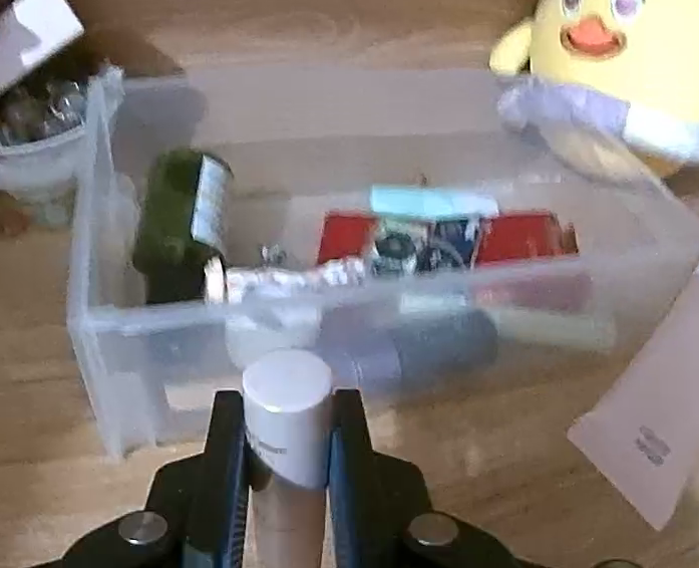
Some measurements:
[request] the surface at column 554, row 544 further than 400 mm from cam
Reply YES or NO.
[reply] NO
[request] Depth of the surface at column 598, row 555 from the viewer? No need to be exact.
[reply] approximately 208 mm
[request] From the camera's point of view, which is nearer: the surface at column 657, row 283 or the surface at column 260, row 472?
[reply] the surface at column 260, row 472
[request] What's the range from the camera to the surface at column 401, row 513? No need to be exact.
[reply] approximately 87 mm
[request] Checking: how far is the surface at column 657, row 283 from the surface at column 598, row 555? No need to be exact.
[reply] approximately 116 mm
